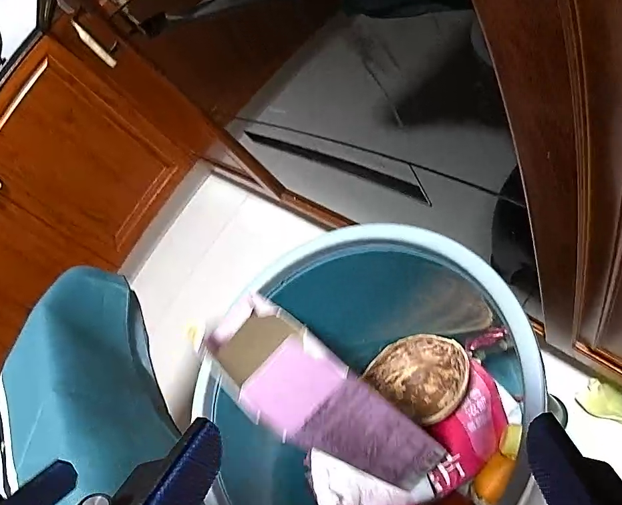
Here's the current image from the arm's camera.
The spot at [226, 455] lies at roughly 0.27 m from the camera.
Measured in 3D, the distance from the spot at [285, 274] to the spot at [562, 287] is 0.24 m.
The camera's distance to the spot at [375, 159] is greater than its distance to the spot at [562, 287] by 0.08 m.
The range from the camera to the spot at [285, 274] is 0.29 m.
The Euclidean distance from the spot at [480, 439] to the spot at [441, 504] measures 0.06 m.
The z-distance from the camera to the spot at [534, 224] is 0.27 m.
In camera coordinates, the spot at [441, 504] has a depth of 0.28 m.
